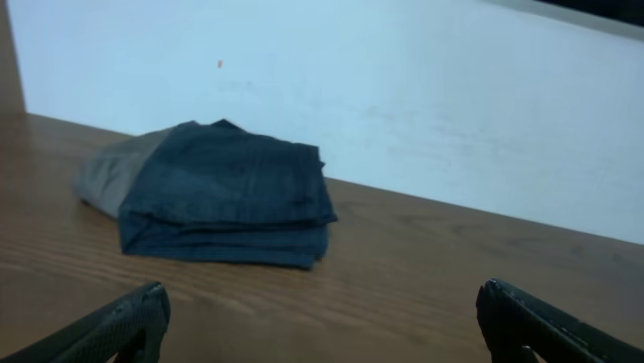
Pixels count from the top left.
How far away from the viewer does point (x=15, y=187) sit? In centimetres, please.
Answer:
40.9
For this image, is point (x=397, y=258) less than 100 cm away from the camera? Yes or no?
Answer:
Yes.
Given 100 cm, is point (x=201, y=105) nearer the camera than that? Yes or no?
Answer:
Yes.
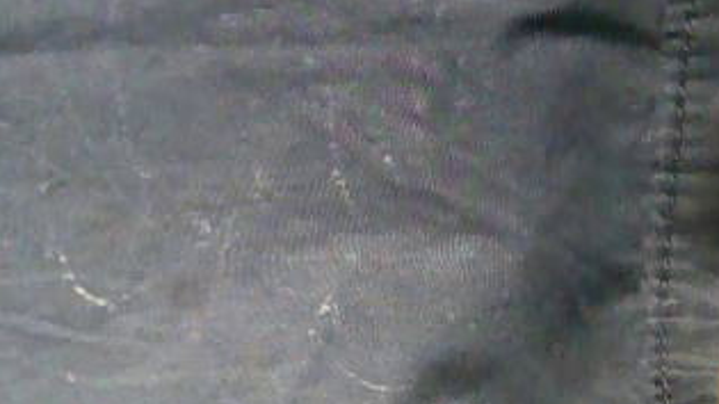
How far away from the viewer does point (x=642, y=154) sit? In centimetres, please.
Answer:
14.6
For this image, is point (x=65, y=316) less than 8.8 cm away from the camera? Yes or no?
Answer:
No.
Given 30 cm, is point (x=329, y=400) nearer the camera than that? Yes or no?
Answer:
Yes.
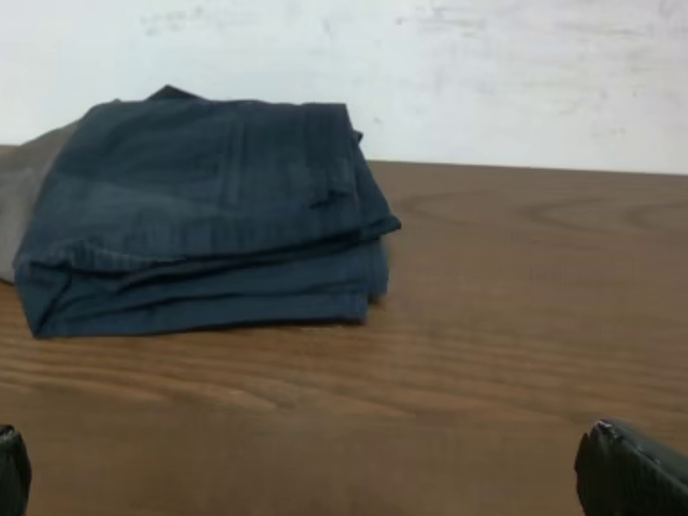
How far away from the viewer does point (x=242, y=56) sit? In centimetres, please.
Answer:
55.1
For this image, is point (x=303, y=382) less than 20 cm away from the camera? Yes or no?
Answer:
No.
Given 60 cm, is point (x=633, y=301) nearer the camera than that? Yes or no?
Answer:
Yes.
